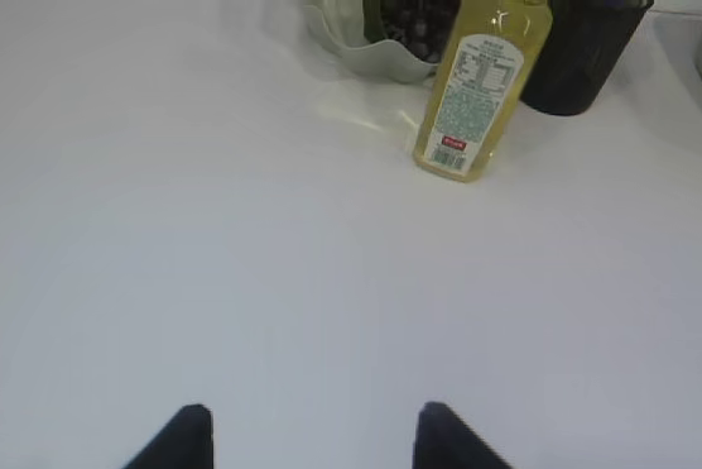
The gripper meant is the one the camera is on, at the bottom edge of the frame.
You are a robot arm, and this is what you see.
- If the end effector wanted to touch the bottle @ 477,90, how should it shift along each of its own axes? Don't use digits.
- Right: twelve centimetres, up: four centimetres, forward: thirty-five centimetres.
